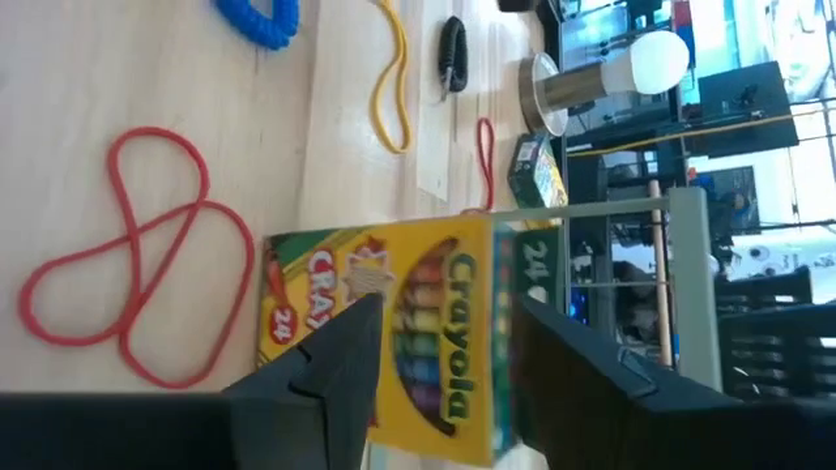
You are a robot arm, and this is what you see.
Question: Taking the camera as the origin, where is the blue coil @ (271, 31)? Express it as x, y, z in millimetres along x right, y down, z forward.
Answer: [-60, -87, 177]

